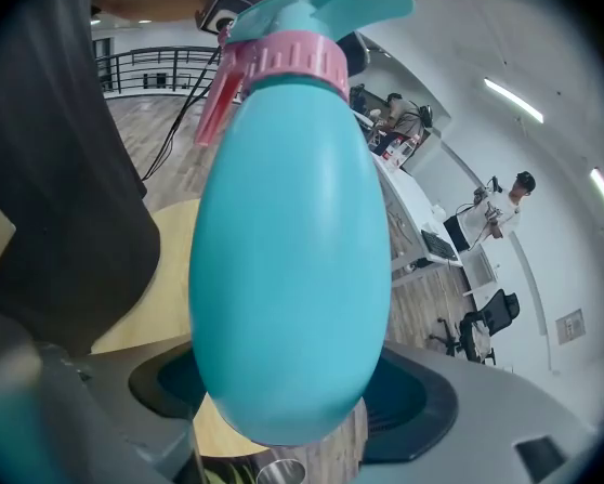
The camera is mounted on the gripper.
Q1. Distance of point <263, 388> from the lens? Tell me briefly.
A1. Point <263, 388> lies at roughly 10.7 centimetres from the camera.

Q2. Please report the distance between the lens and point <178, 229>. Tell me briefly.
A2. Point <178, 229> has a depth from the camera of 36.8 centimetres.

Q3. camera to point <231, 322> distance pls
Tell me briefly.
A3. Point <231, 322> appears at a camera distance of 10.9 centimetres.

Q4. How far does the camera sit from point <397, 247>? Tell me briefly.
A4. Judging by eye, point <397, 247> is 230.7 centimetres from the camera.

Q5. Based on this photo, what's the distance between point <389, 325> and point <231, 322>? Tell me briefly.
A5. The 3D distance between point <389, 325> and point <231, 322> comes to 187.8 centimetres.

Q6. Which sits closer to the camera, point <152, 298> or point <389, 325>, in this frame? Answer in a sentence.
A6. Comparing how far point <152, 298> and point <389, 325> are from the camera, the nearer is point <152, 298>.

